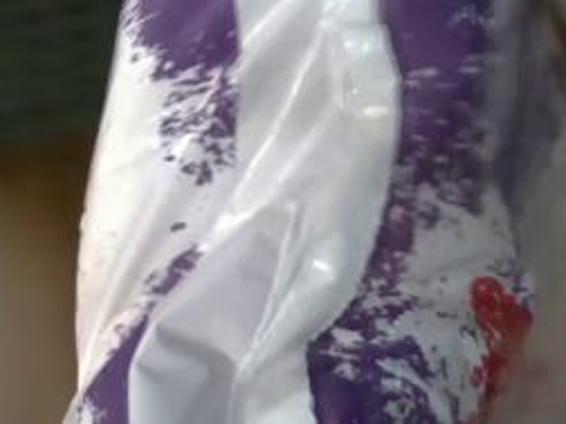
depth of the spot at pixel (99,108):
0.569 meters
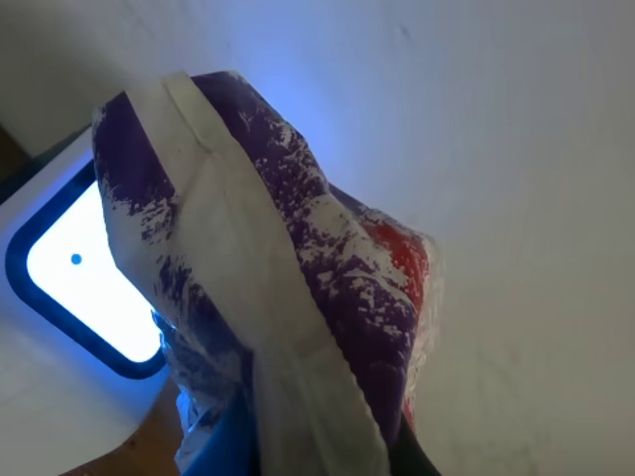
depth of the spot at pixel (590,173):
0.240 meters
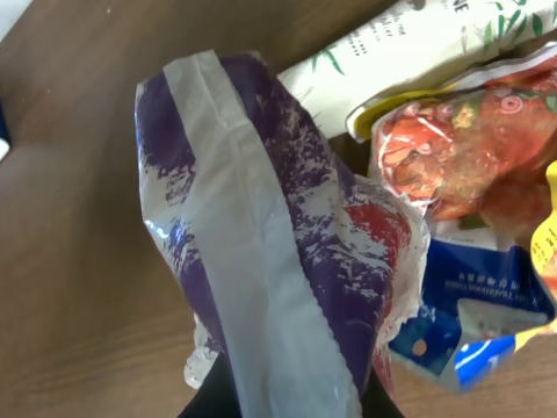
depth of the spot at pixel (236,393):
0.069 meters
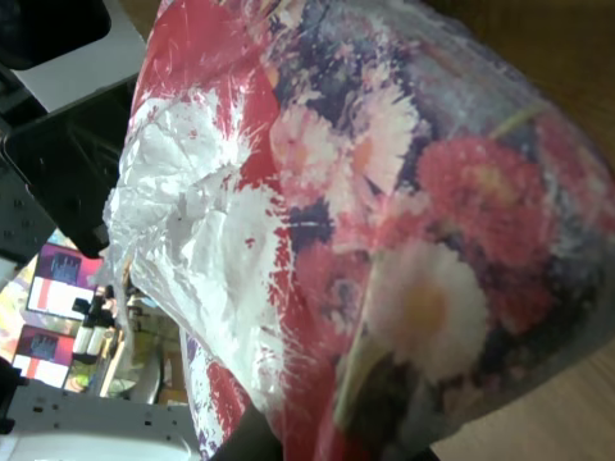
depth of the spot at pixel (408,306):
0.069 meters
